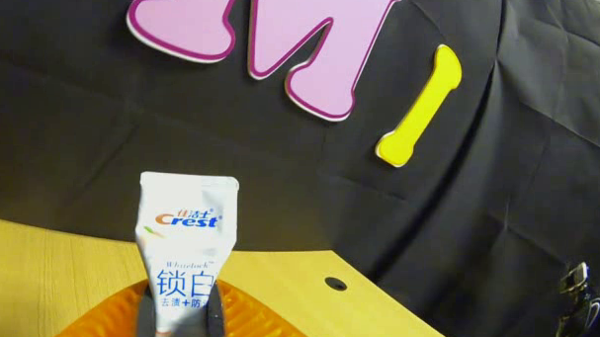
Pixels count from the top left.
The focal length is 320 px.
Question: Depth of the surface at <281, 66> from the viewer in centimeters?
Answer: 36.4 cm.

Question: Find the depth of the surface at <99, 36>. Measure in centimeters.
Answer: 21.9 cm.

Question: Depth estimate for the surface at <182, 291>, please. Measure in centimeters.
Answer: 11.4 cm.

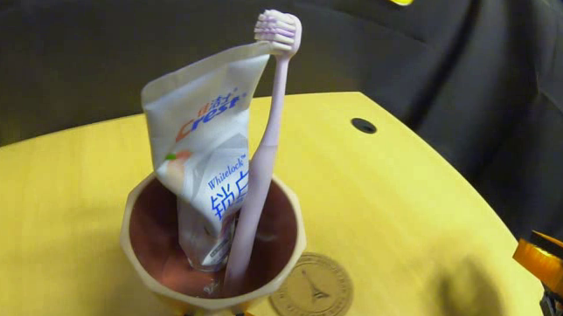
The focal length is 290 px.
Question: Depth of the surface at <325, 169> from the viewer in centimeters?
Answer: 40.2 cm.

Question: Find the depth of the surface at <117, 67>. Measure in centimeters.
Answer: 29.5 cm.

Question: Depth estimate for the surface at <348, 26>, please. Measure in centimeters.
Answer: 44.2 cm.

